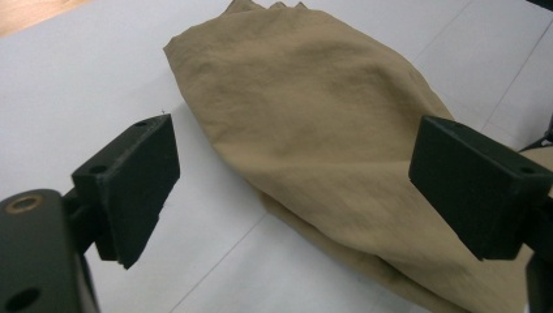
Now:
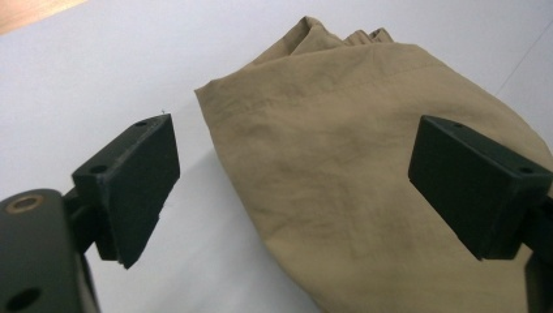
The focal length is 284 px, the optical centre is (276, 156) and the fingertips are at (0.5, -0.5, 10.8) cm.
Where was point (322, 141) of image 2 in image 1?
[247, 70]
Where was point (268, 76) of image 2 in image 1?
[208, 30]
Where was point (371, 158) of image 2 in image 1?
[284, 82]
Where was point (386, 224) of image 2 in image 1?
[299, 129]
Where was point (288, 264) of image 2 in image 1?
[230, 158]
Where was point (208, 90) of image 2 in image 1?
[170, 45]
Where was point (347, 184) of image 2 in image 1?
[267, 100]
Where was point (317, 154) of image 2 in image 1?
[246, 80]
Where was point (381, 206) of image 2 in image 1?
[293, 115]
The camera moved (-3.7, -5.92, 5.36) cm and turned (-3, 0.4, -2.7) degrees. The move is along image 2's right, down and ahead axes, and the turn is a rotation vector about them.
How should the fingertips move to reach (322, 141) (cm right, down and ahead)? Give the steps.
Same point in image 1: (247, 70)
Lens distortion: small
Without the rotation = (247, 70) rotated by (3, -0.4, 2.7) degrees = (249, 52)
Shift in y = 52 - 141 = -89 px
Pixels from centre = 52 - 156 = -104 px
Depth = (focal length × move down - pixels from centre × move ahead) / shift = (284 × (-5.92) - (-104) × 5.36) / (-89) = (-1681.28 - (-557.44)) / (-89) = -1123.84 / (-89) = 12.6 cm
Right of the camera = (x - centre x) × depth / focal length = (322 - 276) × 12.6 / 284 = 2.0 cm
Down from the camera = (y - centre y) × depth / focal length = (141 - 156) × 12.6 / 284 = -0.7 cm
From the fingertips = (right, down, depth) - fingertips = (2.0, -0.7, 12.6) - (0.5, -0.5, 10.8) = (1.5, -0.2, 1.8) cm
Between the fingers? no
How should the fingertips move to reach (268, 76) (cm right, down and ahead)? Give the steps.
Same point in image 1: (208, 30)
Lens distortion: small
Without the rotation = (208, 30) rotated by (3, -0.4, 2.7) degrees = (211, 8)
Shift in y = 8 - 76 = -68 px
Pixels from centre = 8 - 156 = -148 px
Depth = (focal length × move down - pixels from centre × move ahead) / shift = (284 × (-5.92) - (-148) × 5.36) / (-68) = (-1681.28 - (-793.28)) / (-68) = -888 / (-68) = 13.1 cm
Right of the camera = (x - centre x) × depth / focal length = (268 - 276) × 13.1 / 284 = -0.4 cm
Down from the camera = (y - centre y) × depth / focal length = (76 - 156) × 13.1 / 284 = -3.7 cm
From the fingertips = (right, down, depth) - fingertips = (-0.4, -3.7, 13.1) - (0.5, -0.5, 10.8) = (-0.9, -3.2, 2.3) cm
Between the fingers? no
